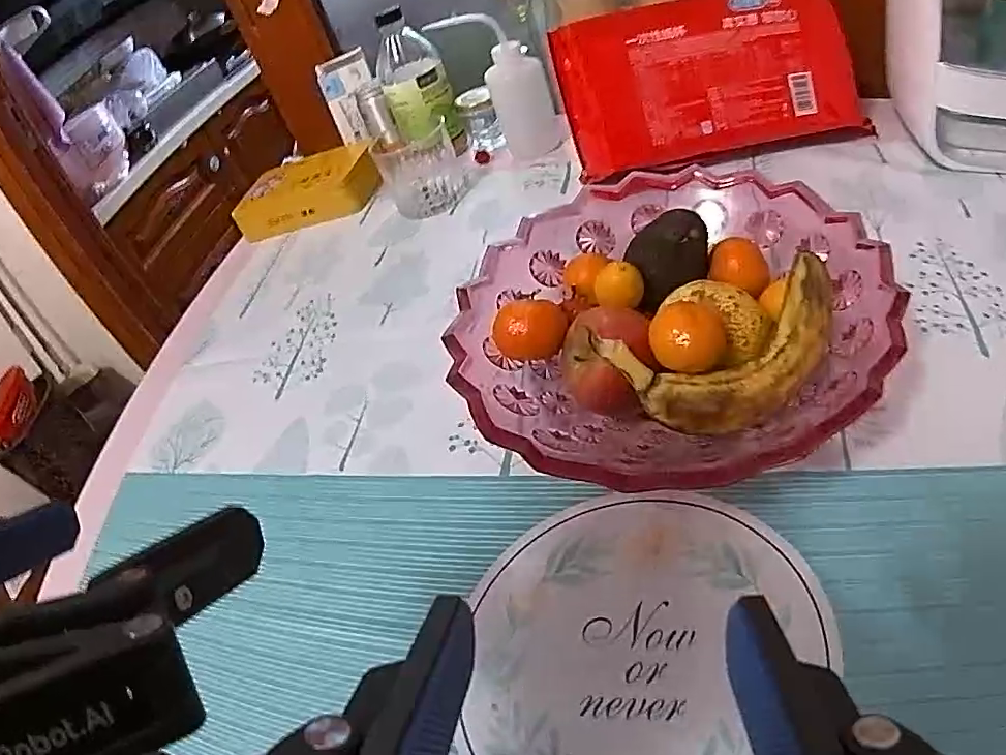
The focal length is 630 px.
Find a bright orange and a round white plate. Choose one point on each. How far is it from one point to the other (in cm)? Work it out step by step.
Bright orange: pixel (686, 333), depth ≈ 32.7 cm
Round white plate: pixel (599, 725), depth ≈ 29.0 cm
Difference in the image plane ≈ 20.2 cm
Depth difference = 32.7 − 29.0 = 3.7 cm
Straight-line distance = √(difference in the image plane² + depth difference²) = √(20.2² + 3.7²) = 20.5 cm
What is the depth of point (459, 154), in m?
0.670
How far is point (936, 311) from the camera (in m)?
0.399
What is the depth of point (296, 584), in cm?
37.2
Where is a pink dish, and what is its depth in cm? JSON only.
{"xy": [524, 412], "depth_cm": 35.7}
